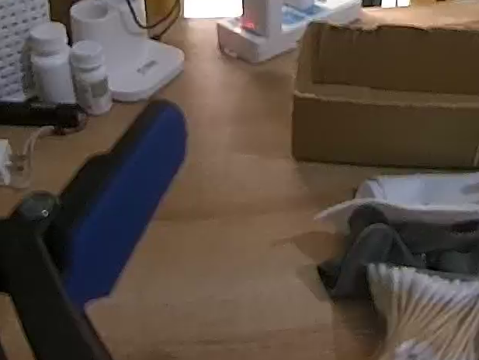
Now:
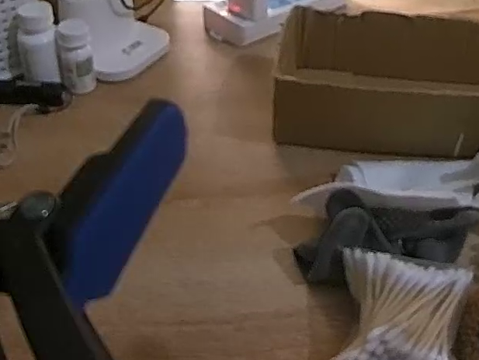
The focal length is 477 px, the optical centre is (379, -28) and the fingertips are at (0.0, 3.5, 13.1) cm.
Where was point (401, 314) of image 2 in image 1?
[428, 328]
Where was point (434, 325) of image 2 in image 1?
[460, 337]
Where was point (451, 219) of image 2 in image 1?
[473, 232]
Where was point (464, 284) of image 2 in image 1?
out of view
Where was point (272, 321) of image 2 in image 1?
[297, 338]
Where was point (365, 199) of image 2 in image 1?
[387, 214]
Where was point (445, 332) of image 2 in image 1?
[471, 343]
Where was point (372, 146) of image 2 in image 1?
[392, 160]
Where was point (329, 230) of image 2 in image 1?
[353, 246]
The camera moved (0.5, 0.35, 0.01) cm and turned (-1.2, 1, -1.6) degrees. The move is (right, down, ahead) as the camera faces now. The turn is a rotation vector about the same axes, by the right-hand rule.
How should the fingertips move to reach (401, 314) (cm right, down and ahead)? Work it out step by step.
Same point in image 1: (428, 328)
Lens distortion: too large to triangulate
Depth by eye: about 19.2 cm
Right of the camera: about 1.1 cm
Down from the camera: about 17.0 cm
Offset = (right, down, depth) - fingertips = (1.1, 17.0, 19.2) - (0.0, 3.5, 13.1) = (1.1, 13.5, 6.1) cm
Between the fingers? no
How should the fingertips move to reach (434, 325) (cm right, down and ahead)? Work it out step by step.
Same point in image 1: (460, 337)
Lens distortion: too large to triangulate
Depth by eye: about 18.7 cm
Right of the camera: about 2.7 cm
Down from the camera: about 17.5 cm
Offset = (right, down, depth) - fingertips = (2.7, 17.5, 18.7) - (0.0, 3.5, 13.1) = (2.7, 14.0, 5.6) cm
Between the fingers? no
